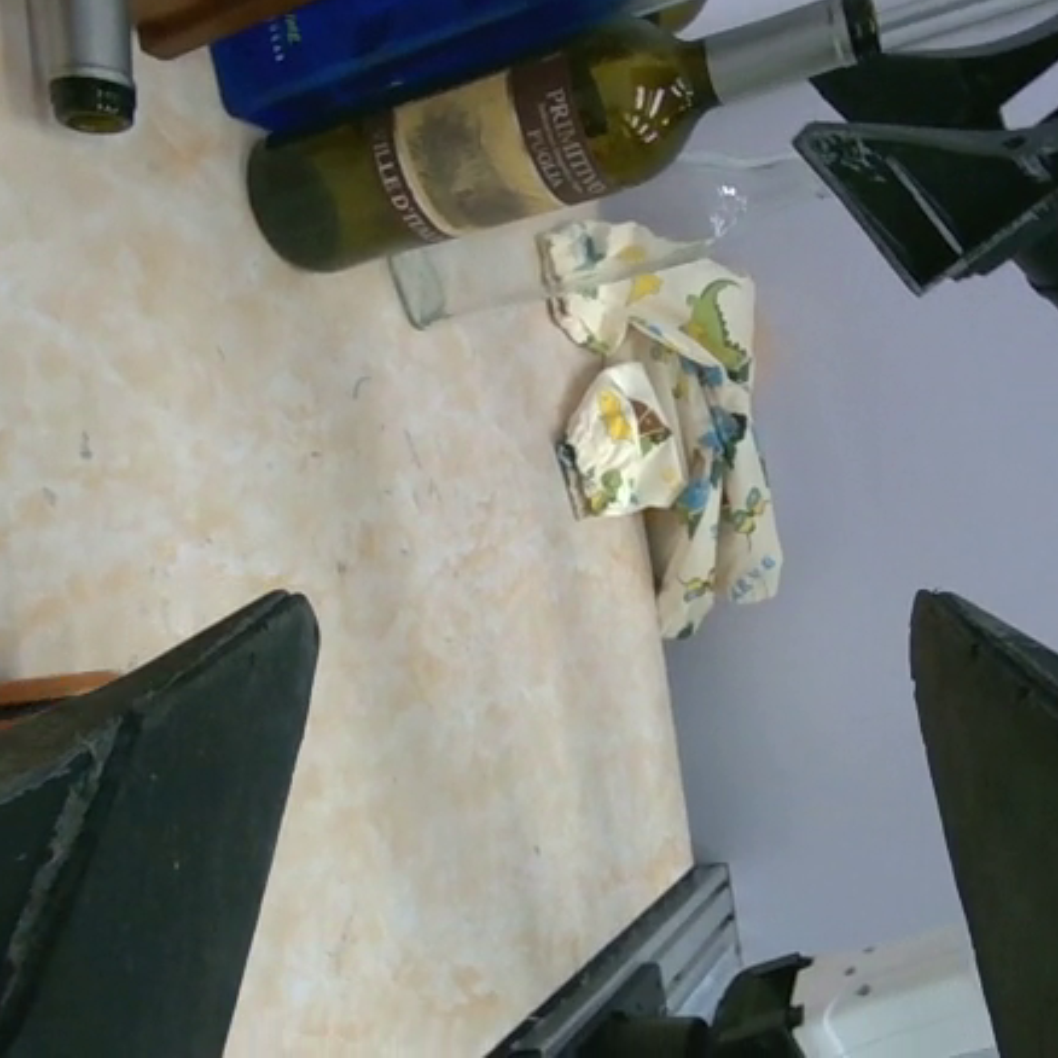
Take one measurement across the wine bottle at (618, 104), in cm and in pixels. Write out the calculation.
True span ≈ 29.1 cm
Opposite edges: (260, 226), (876, 18)
Span in pixels = √((876 - 260)² + (226 - 18)²) = 650 px
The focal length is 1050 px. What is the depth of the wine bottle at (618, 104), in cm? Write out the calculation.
Distance = focal length · true span / span in pixels = 1050 · 29.1 / 650 = 47.0 cm
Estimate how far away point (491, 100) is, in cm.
44.2
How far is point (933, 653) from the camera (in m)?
0.14
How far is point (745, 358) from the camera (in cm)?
94.4
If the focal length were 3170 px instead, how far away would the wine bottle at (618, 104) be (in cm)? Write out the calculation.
Distance = focal length · true span / span in pixels = 3170 · 29.1 / 650 = 141.9 cm
